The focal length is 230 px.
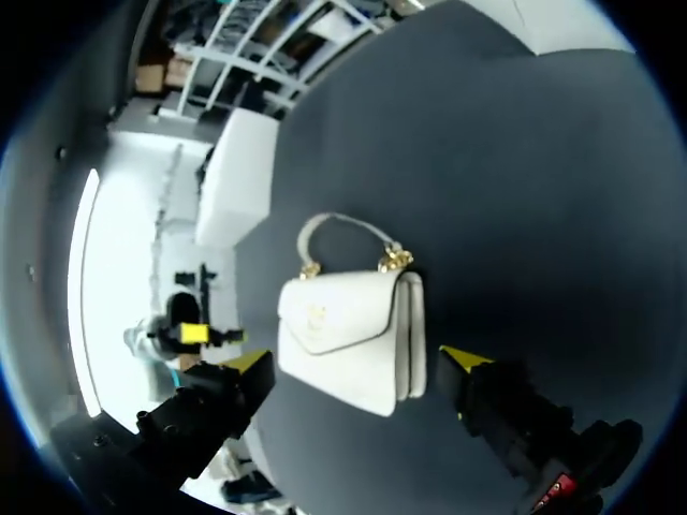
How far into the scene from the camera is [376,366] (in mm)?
182

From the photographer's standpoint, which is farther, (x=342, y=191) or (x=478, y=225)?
(x=342, y=191)

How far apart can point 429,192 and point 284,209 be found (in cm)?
31.8

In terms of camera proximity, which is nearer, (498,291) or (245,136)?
(498,291)

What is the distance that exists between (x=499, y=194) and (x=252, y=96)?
84.42 inches

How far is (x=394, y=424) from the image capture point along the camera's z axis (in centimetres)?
22.5

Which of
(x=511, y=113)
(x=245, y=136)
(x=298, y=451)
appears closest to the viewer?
(x=511, y=113)

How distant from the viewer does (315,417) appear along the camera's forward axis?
33.7cm

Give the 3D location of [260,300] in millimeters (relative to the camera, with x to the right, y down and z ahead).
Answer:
(-225, 80, 508)

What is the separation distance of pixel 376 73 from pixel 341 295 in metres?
0.37

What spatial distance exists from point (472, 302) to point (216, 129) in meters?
3.16

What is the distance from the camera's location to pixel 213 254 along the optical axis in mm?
2490

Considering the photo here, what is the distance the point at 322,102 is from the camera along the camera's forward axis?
39.5cm

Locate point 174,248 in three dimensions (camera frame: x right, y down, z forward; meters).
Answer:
(-2.169, -0.230, 2.116)

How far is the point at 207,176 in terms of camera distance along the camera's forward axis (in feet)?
2.02

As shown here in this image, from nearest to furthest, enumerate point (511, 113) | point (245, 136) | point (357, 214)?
point (511, 113)
point (357, 214)
point (245, 136)

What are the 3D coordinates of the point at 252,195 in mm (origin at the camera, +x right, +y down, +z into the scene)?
(-242, -170, 486)

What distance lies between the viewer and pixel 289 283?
307 millimetres

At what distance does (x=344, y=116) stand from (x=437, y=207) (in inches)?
10.17

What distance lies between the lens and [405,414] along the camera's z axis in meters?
0.22

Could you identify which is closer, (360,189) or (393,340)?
(393,340)

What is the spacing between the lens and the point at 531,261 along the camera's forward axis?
0.479ft

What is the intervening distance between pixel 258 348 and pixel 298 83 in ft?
9.53
